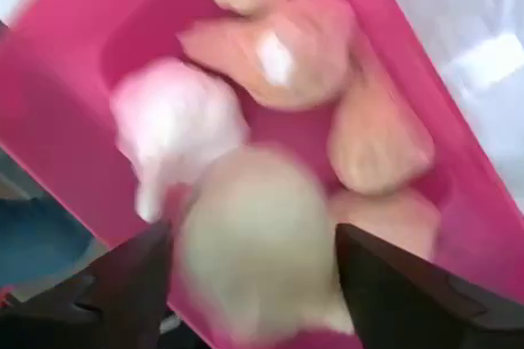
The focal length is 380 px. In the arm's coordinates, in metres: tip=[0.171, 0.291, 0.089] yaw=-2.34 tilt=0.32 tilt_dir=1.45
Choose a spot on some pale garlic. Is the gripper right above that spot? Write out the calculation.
Pale garlic: pixel (262, 243)
Spot straight below the gripper: (259, 234)
Gap right in the picture ~ 0.002 m
Gap up in the picture ~ 0.004 m
Picture right, in the arm's axes = (cos(yaw), sin(yaw)) = (cos(-2.34), sin(-2.34)) = (-0.696, -0.718)
Picture up, in the arm's axes = (-sin(yaw), cos(yaw)) = (0.718, -0.696)
Move = gap right * picture right + gap up * picture up = 0.002 * (-0.696, -0.718) + 0.004 * (0.718, -0.696) = (0.001, -0.004) m
Target = tip + move = (0.171, 0.291) + (0.001, -0.004) = (0.172, 0.287) m
Length of the move = sqrt(0.001**2 + (-0.004)**2) = 0.004 m
Lined up (within 0.02 m)? 0.004 < 0.02, so yes
